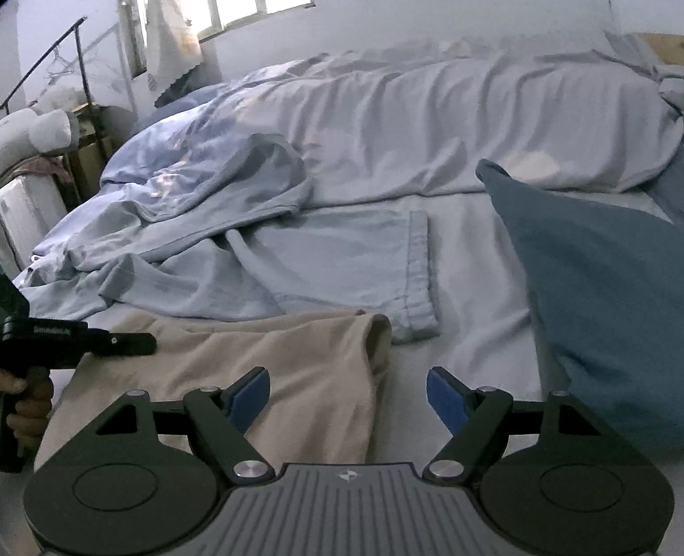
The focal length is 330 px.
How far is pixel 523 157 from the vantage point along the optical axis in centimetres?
49.8

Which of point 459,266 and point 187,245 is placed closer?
point 459,266

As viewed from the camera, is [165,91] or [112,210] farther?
[165,91]

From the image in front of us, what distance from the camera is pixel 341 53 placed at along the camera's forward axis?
2.917ft

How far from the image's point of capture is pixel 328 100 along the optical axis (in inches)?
26.77

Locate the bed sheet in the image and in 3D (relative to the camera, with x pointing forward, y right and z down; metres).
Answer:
(481, 304), at (0.264, 0.117, 0.021)

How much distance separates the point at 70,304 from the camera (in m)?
0.39

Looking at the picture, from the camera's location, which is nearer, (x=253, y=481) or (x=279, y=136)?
(x=253, y=481)

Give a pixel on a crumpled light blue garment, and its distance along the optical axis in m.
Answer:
(339, 259), 0.355 m

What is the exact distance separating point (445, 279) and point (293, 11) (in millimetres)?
1194

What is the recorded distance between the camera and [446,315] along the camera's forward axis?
0.26 m

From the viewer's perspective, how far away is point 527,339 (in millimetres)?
221

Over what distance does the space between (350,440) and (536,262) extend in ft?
0.59

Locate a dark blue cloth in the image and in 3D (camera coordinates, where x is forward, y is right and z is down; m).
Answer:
[615,304], at (0.165, 0.180, 0.015)

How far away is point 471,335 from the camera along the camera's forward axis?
0.775 feet

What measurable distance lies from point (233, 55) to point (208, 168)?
720 millimetres

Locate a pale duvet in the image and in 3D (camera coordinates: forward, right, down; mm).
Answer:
[437, 125], at (583, 183, -297)

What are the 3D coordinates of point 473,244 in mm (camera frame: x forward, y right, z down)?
(343, 143, -37)

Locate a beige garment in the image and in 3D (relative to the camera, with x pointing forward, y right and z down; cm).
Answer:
(258,357), at (22.3, -5.8, 5.5)

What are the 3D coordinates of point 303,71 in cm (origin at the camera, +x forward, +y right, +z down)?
(87.2, -11.8, -63.1)

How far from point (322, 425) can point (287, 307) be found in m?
0.12

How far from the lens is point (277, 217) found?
449mm
